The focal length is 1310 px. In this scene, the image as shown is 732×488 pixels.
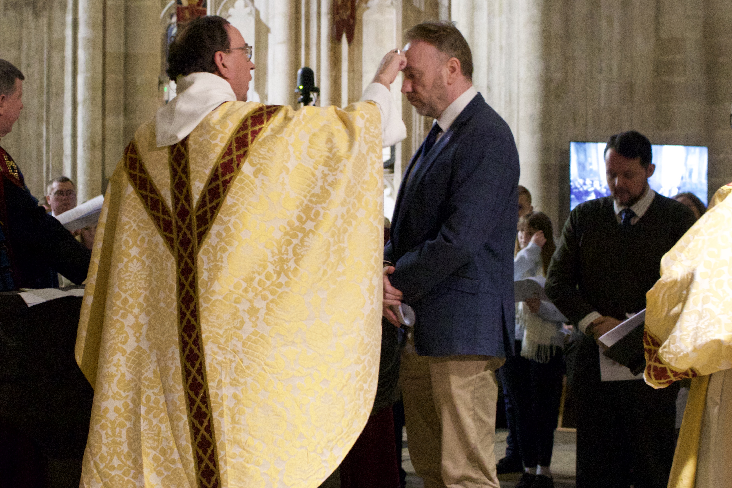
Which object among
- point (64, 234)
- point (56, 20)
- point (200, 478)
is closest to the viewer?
point (200, 478)

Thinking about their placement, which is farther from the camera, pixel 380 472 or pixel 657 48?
pixel 657 48

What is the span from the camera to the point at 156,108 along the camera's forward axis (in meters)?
11.7

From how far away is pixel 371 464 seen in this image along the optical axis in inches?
177

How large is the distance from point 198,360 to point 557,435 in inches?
251

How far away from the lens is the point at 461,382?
3.70 m

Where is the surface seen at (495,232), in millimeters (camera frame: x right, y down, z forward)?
(364, -33, 3720)

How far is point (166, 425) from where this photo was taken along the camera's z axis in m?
3.41

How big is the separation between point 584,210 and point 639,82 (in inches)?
254

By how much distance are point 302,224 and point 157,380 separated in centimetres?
56

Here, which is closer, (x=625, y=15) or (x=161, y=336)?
(x=161, y=336)

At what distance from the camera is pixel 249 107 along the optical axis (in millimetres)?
3504

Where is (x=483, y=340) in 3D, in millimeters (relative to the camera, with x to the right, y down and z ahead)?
(325, 268, 3661)

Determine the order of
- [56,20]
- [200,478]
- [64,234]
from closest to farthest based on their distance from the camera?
[200,478] < [64,234] < [56,20]

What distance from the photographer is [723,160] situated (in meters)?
12.0

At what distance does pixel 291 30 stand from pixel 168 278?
16.2 m

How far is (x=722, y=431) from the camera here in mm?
3144

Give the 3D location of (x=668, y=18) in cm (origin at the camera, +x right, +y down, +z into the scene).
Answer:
(262, -196, 1155)

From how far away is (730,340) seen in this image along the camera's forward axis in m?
3.02

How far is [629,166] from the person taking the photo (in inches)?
191

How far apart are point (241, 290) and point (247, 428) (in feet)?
1.16

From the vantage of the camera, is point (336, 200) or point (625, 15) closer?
point (336, 200)

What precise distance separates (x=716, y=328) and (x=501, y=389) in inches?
207
